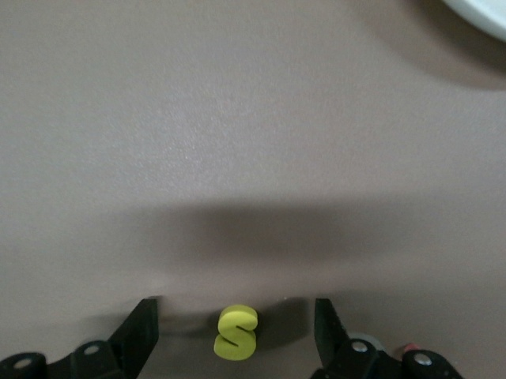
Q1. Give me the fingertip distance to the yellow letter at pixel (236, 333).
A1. 1.5 centimeters.

